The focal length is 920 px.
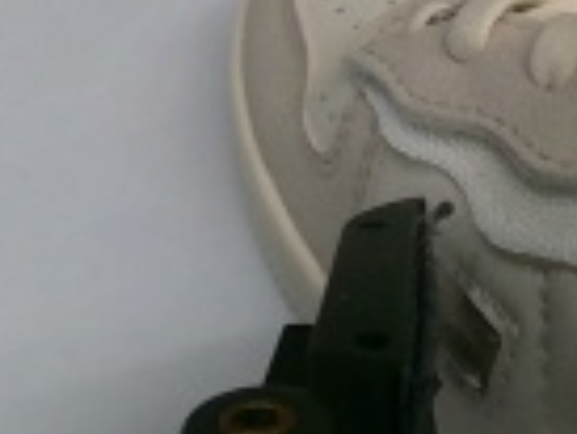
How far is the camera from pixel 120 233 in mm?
163

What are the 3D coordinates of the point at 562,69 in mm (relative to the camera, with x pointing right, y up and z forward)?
(34, 18, 109)

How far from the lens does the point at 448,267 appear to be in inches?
4.09

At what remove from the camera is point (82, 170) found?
0.170 meters

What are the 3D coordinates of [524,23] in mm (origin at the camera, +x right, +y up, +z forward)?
(33, 27, 124)

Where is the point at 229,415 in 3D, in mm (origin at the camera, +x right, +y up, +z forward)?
(-4, -15, 71)

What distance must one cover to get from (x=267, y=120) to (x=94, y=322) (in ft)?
0.142

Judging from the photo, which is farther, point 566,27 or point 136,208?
point 136,208

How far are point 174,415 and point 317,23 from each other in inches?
2.77

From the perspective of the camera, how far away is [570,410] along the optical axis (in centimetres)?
8.8

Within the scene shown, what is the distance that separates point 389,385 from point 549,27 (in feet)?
0.212

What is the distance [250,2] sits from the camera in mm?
175

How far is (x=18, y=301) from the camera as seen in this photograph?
157 mm

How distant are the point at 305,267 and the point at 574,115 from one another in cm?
5.1

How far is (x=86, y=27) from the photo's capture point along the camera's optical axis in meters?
0.189

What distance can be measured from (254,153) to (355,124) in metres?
0.030

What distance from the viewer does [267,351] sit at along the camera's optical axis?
15.0cm

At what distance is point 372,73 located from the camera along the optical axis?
0.407ft
